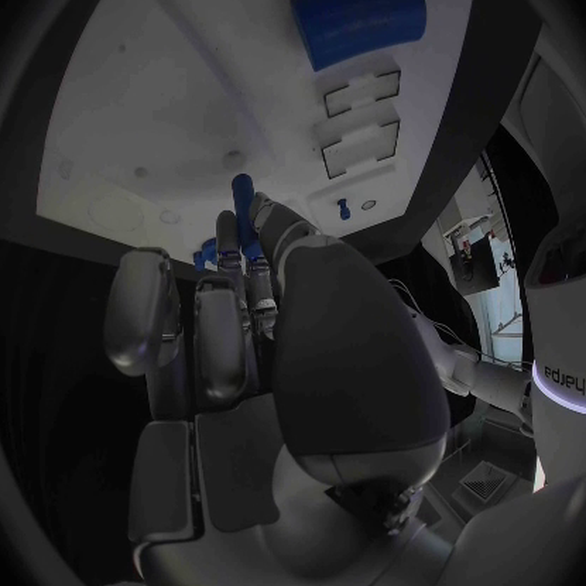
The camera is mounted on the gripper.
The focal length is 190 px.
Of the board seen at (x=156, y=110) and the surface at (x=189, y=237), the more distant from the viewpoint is the surface at (x=189, y=237).
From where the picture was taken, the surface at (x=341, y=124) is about 12 centimetres away.
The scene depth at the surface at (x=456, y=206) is 116 centimetres.
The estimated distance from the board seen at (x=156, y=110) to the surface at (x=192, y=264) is 27 centimetres.
